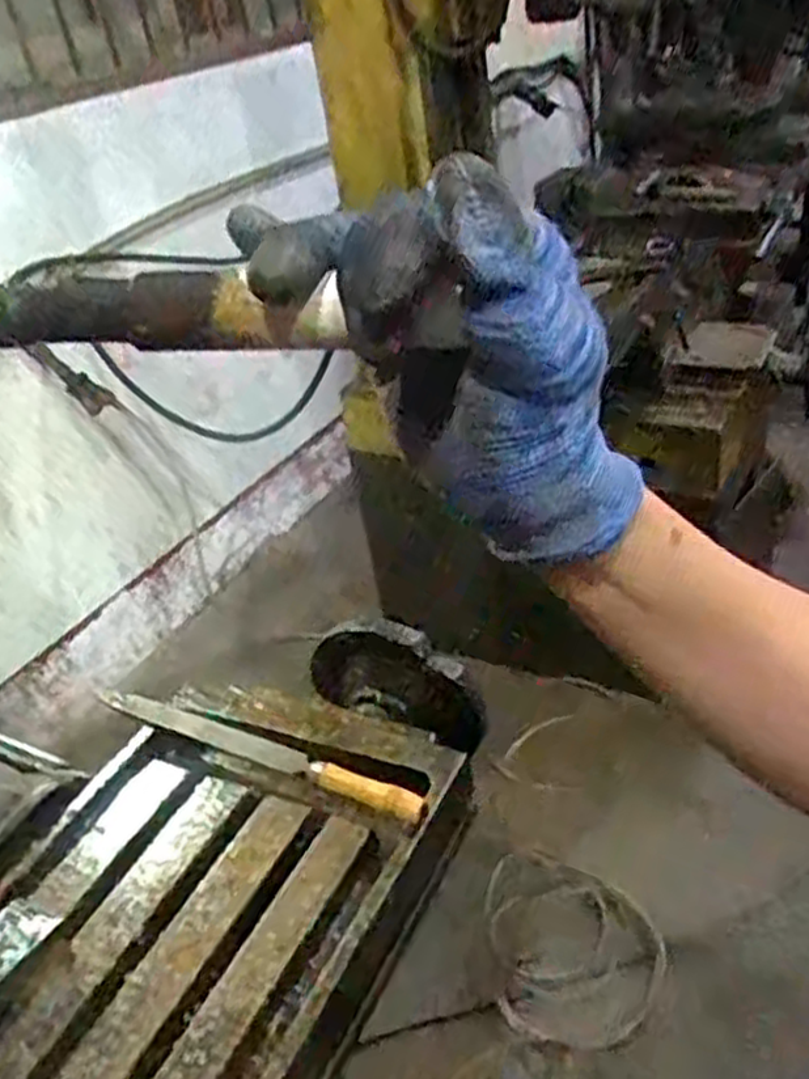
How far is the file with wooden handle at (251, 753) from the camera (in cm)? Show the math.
Opposite edges: (100, 699), (424, 815)
Real span ~ 23.9 cm
Apparent span = sqrt((424 - 100)**2 + (815 - 699)**2) = 344 px
Focal length ~ 930 px
Distance = focal length * real span / apparent span = 930 * 23.9 / 344 = 64.6 cm
